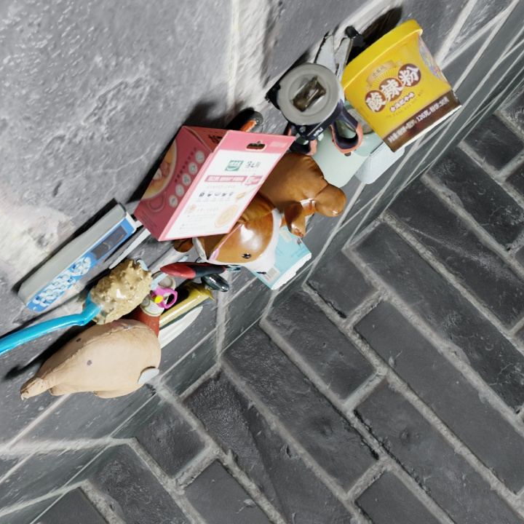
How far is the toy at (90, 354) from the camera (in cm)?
86.4
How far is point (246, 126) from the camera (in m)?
0.704
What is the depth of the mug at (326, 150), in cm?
89.8
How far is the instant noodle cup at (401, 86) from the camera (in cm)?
79.0
